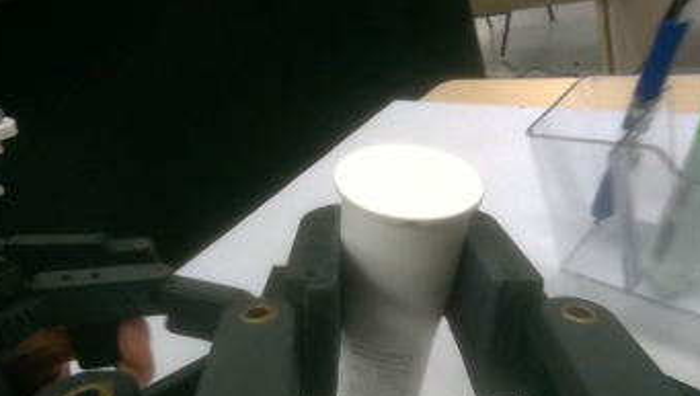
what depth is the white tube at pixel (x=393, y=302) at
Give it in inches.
~3.3 inches
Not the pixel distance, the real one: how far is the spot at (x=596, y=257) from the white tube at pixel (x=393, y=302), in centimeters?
~20.6 centimeters
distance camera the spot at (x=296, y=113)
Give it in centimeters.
~109.2 centimeters
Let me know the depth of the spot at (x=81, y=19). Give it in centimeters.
~85.1 centimeters
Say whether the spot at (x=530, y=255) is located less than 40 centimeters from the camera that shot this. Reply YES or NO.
YES
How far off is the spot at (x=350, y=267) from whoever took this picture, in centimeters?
~8.5 centimeters
